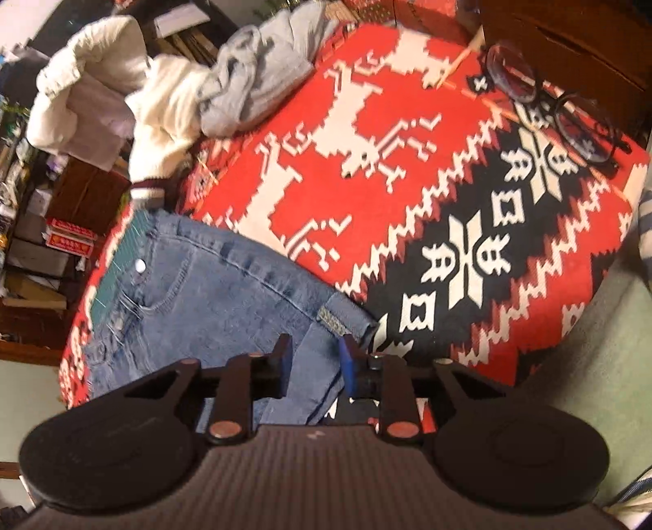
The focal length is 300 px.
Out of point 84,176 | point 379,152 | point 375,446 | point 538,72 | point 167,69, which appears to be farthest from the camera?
point 84,176

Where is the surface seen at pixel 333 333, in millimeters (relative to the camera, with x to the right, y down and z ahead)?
(13, 44, 201)

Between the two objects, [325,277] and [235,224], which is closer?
[325,277]

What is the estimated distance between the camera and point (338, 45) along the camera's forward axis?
28.4cm

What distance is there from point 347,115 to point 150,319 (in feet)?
1.019

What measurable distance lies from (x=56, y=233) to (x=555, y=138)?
2.435m

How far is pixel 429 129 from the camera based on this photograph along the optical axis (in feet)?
0.687

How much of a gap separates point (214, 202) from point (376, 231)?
19.4 cm

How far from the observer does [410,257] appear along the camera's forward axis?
0.200 meters

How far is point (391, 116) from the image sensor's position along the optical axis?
22.9 centimetres

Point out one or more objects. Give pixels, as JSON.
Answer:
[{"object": "wooden cabinet", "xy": [571, 36]}]

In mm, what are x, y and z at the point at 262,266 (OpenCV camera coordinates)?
(-43, -1, 247)

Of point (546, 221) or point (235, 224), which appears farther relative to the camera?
point (235, 224)

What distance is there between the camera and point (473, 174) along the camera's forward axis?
0.186 metres

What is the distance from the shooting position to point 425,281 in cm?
19.0

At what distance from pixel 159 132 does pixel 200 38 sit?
4.664 feet

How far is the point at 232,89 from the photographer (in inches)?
10.84

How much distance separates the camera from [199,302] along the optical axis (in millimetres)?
281
